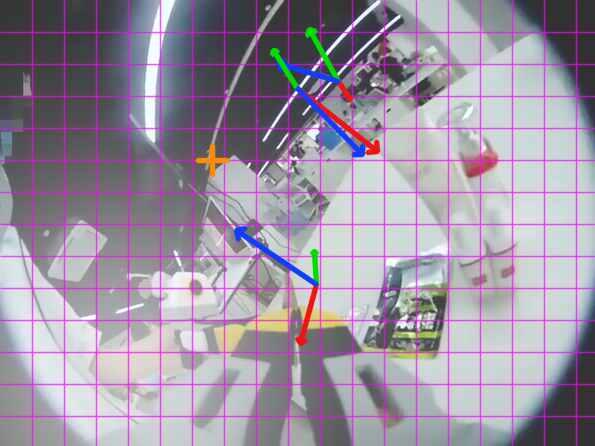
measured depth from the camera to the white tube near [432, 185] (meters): 0.14
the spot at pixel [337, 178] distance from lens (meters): 2.77
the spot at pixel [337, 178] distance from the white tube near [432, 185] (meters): 2.75
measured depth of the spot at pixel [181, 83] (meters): 1.69
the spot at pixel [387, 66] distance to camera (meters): 2.51
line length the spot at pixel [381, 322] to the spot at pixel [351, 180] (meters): 0.71
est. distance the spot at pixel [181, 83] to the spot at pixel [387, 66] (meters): 3.51
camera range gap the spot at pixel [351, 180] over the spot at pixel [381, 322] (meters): 0.62
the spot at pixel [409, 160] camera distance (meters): 0.14
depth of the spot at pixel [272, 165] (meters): 5.50
